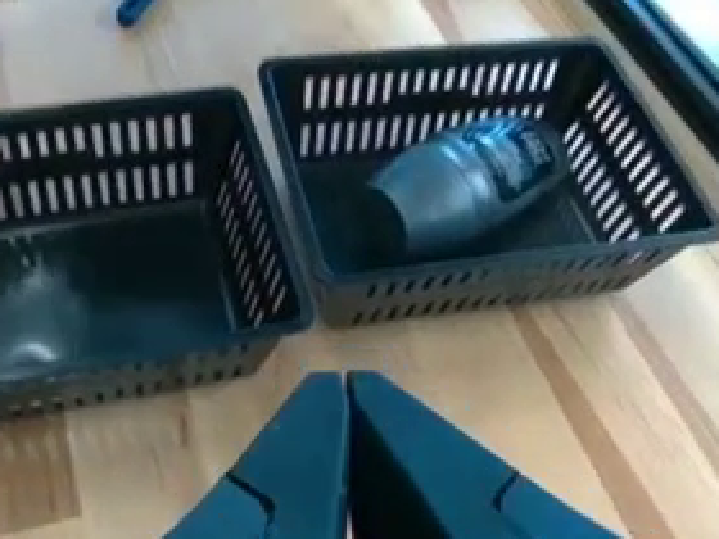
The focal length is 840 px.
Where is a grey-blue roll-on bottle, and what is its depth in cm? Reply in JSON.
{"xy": [484, 170], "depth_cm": 32.3}
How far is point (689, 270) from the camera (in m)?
0.353
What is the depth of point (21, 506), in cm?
27.0
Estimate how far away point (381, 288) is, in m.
0.288
